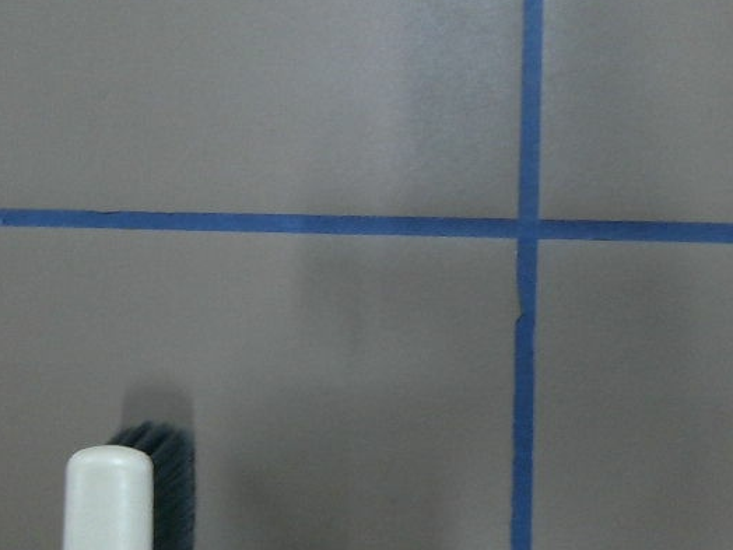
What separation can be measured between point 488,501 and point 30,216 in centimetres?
28.9

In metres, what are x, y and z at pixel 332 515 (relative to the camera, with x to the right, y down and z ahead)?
(-0.017, 0.121, 0.321)

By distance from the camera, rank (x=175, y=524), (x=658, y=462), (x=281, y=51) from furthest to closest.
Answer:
(x=281, y=51)
(x=175, y=524)
(x=658, y=462)

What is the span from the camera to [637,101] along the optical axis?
32.2cm

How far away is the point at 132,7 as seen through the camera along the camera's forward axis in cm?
36.6

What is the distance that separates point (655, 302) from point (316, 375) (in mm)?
171

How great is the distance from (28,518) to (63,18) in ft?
0.906

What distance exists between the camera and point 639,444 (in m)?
0.304

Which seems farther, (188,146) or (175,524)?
(188,146)

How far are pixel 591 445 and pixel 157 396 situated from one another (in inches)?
8.72

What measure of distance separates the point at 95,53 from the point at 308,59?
122 mm

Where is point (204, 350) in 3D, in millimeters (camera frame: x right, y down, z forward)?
(-85, 40, 340)

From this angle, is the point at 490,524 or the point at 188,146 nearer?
the point at 490,524

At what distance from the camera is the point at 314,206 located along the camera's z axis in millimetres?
340

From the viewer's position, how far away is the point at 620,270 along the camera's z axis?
31.5 centimetres

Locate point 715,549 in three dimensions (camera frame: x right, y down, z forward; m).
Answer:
(0.162, 0.128, 0.294)

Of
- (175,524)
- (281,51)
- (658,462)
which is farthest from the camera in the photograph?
(281,51)

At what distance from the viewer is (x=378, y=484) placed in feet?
1.049

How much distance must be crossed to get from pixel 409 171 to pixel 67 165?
0.189 meters

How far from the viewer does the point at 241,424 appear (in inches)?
13.11

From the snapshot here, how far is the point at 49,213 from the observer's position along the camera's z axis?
361mm

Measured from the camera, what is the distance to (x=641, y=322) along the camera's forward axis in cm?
31.0

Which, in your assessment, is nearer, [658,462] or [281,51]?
[658,462]
